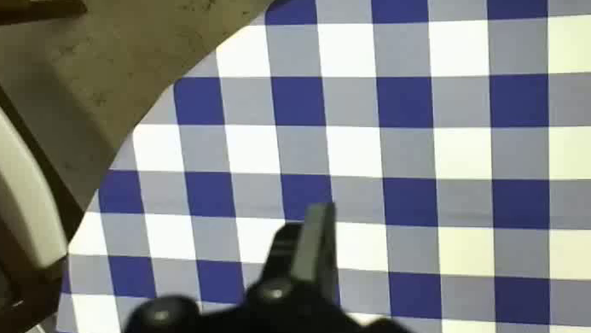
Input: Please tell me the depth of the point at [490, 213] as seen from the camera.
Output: 19 in
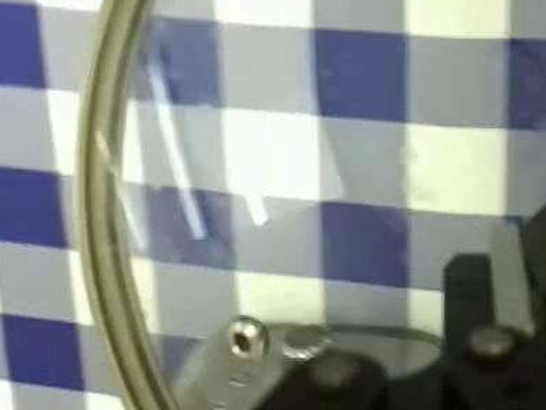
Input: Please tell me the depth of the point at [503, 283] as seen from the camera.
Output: 6 in
